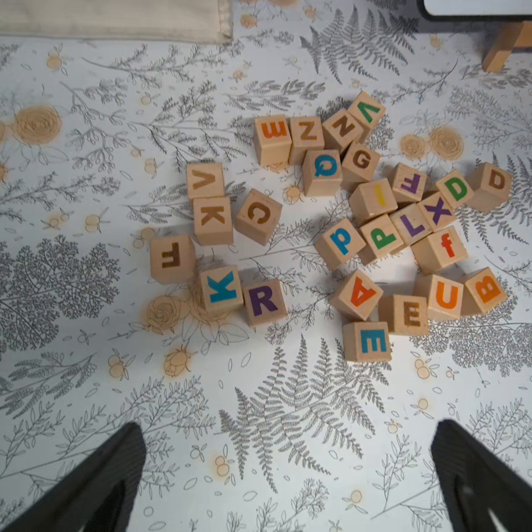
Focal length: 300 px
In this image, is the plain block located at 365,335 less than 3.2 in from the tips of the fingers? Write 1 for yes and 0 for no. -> 0
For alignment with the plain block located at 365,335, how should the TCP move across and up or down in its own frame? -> right by 2.5 in, down by 2.6 in
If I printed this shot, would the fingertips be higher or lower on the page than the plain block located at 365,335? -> lower
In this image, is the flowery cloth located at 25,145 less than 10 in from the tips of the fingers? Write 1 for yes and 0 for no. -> 0
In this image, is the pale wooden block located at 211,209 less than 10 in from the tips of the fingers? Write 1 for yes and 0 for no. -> 1
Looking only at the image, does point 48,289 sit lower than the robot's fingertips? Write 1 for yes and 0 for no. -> 0
